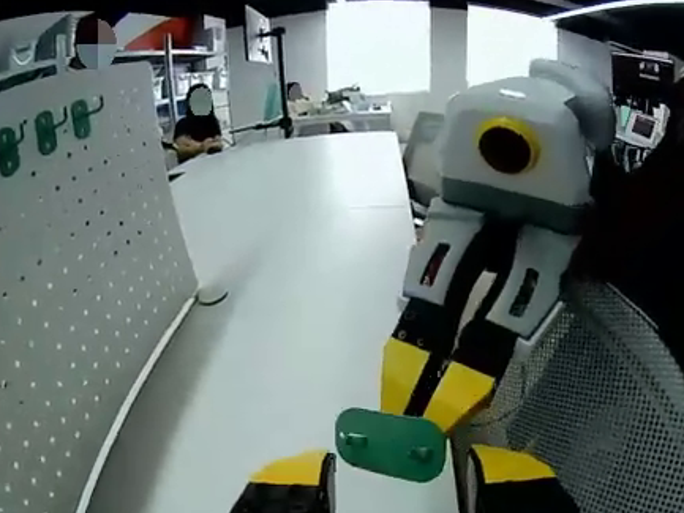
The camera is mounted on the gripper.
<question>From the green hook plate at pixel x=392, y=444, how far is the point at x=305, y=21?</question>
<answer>605 centimeters</answer>
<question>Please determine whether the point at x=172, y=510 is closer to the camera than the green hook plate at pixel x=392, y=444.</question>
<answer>no</answer>
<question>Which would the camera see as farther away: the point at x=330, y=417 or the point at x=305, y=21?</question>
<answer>the point at x=305, y=21</answer>
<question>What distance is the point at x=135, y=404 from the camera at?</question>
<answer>32 centimeters</answer>
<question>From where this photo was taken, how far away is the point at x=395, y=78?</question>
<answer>491 centimeters</answer>
